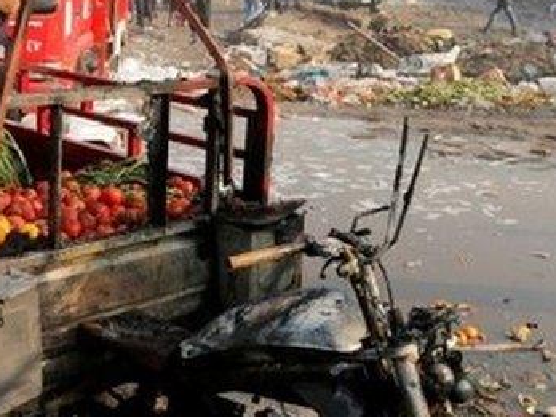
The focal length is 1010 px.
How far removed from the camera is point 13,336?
3016mm

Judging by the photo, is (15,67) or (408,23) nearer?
(15,67)

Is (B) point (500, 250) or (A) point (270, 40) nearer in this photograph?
(B) point (500, 250)

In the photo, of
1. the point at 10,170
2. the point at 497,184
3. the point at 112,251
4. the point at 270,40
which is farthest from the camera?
the point at 270,40

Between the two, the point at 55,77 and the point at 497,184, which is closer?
the point at 55,77

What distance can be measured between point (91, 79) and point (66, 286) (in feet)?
5.40

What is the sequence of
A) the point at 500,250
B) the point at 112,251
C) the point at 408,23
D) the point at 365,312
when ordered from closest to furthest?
the point at 365,312, the point at 112,251, the point at 500,250, the point at 408,23

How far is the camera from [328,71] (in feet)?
57.7

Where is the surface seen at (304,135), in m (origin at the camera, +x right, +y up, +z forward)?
(0.30, 0.90, 12.47)

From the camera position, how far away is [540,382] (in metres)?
5.41

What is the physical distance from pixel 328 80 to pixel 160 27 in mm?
14381

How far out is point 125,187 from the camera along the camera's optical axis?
166 inches

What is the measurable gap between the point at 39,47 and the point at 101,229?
15.8 feet

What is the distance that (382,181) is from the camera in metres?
9.96

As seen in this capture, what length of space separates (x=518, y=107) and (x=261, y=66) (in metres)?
5.58

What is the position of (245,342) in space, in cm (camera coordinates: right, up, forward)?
(-10, -39, 295)

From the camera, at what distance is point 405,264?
728 centimetres

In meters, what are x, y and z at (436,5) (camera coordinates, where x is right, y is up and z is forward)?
(6.39, 8.31, 42.59)

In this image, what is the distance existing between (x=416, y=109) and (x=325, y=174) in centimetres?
534

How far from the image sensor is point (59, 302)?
3.34 m

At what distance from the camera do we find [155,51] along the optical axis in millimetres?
21834

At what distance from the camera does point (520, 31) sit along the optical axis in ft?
91.9

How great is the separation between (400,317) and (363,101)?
42.7ft
